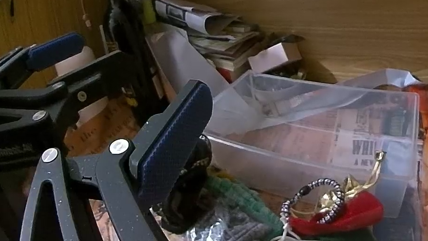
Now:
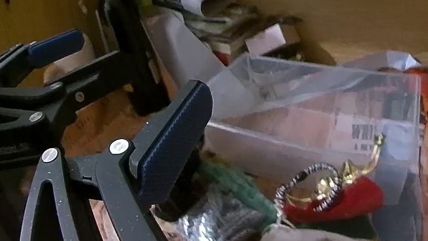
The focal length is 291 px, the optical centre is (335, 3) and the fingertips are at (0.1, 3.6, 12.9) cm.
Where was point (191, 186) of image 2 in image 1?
[198, 199]
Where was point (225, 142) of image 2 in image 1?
[230, 157]
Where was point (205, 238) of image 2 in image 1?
out of view
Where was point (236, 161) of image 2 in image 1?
[241, 176]
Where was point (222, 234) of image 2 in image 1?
out of view
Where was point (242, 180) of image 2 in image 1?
[248, 195]
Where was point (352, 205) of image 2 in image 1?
[354, 218]
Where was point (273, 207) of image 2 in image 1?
[279, 220]
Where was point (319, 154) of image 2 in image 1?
[321, 169]
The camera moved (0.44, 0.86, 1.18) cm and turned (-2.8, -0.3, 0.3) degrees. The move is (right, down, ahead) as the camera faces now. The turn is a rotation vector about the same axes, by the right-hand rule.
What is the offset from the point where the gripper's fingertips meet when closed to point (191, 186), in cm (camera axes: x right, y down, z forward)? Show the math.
In image 1: (198, 199)
Lens distortion: large, but it mostly cancels out here
With the camera's turn undone = (198, 199) rotated by (2.8, 0.3, -0.3) degrees = (205, 179)
Disparity in x = 205 - 191 = 14 px
Pixels from centre = 205 - 335 = -130 px
Depth = (focal length * move right - pixels from centre * move ahead) / disparity = (291 * 0.44 - (-130) * 1.18) / 14 = (128.04 - (-153.4)) / 14 = 281.44 / 14 = 20.1 cm
Right of the camera: about -13.0 cm
Down from the camera: about 16.6 cm
From the fingertips = (right, down, depth) - fingertips = (-13.0, 16.6, 20.1) - (0.1, 3.6, 12.9) = (-13.1, 13.0, 7.2) cm
Between the fingers? no
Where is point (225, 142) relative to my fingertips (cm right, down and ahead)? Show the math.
In image 1: (230, 157)
Lens distortion: too large to triangulate
Depth: about 27.2 cm
Right of the camera: about -11.8 cm
Down from the camera: about 14.9 cm
From the fingertips = (right, down, depth) - fingertips = (-11.8, 14.9, 27.2) - (0.1, 3.6, 12.9) = (-11.9, 11.3, 14.3) cm
Between the fingers? no
